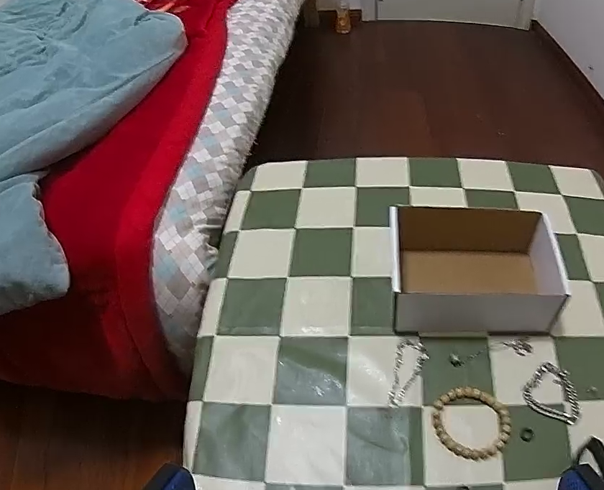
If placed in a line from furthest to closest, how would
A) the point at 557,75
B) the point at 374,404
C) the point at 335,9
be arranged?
the point at 335,9
the point at 557,75
the point at 374,404

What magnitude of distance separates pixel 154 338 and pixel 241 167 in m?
0.334

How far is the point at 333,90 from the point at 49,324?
4.655 feet

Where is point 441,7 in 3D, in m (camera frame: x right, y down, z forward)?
(0.700, -1.377, 2.140)

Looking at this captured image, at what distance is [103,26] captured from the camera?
0.845 metres

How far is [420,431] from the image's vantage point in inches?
15.04

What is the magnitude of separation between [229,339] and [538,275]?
0.368 meters

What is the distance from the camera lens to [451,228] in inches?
19.58

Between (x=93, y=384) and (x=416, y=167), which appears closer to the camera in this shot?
(x=416, y=167)

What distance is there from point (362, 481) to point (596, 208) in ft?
1.669

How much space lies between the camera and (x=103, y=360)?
64.6cm

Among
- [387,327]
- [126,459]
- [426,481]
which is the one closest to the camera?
[426,481]

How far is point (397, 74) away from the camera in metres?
1.767

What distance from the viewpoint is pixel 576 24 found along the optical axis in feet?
5.177

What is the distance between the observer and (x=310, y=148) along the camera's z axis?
1458 mm

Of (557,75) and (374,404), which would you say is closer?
(374,404)

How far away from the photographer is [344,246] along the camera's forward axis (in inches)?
21.71

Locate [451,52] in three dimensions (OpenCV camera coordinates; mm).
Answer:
(665, -958, 1900)

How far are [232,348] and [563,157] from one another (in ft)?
4.434

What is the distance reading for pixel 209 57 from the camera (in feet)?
3.035

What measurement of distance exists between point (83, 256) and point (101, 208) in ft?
0.257

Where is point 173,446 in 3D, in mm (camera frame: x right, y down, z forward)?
(-287, 409, 840)

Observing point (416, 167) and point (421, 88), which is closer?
point (416, 167)
